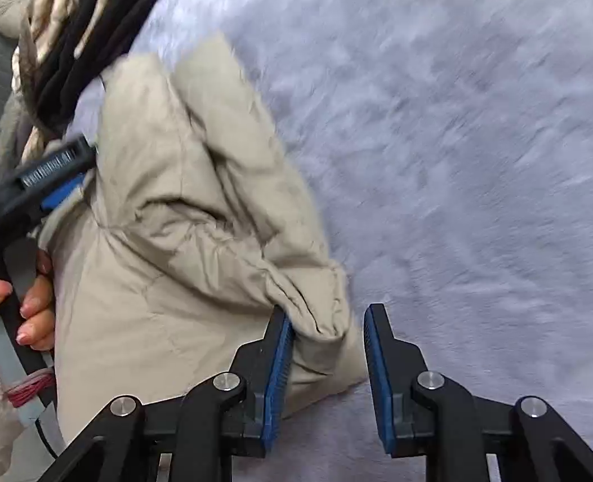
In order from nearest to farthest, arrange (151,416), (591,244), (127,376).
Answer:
(151,416), (591,244), (127,376)

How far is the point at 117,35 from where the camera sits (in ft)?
1.27

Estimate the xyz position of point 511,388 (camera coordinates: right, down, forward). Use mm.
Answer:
(97, 70, 127)

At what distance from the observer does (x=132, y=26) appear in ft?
1.24

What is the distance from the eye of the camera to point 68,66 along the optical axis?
442mm

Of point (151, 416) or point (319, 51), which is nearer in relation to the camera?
point (151, 416)

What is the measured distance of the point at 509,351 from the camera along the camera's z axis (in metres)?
0.13

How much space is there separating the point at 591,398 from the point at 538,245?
8.0cm

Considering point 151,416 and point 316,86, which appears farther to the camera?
point 316,86

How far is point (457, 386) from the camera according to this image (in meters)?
0.07

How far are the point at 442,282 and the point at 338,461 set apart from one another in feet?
0.38

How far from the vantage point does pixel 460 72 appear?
14.6 centimetres

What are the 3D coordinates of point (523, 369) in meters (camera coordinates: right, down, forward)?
(0.101, 0.060, 0.124)

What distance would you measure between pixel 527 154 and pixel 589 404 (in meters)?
0.12

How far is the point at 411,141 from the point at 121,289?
0.17 metres

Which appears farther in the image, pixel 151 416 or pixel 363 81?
pixel 363 81

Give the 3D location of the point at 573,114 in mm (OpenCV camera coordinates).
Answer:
(126, -58, 113)

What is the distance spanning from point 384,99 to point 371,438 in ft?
0.60

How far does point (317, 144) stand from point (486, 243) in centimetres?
11.2

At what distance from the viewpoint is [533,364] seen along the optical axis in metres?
0.12

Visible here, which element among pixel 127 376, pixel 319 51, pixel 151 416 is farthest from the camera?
pixel 319 51

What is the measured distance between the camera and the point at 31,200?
152mm

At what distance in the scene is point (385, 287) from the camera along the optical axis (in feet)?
0.54
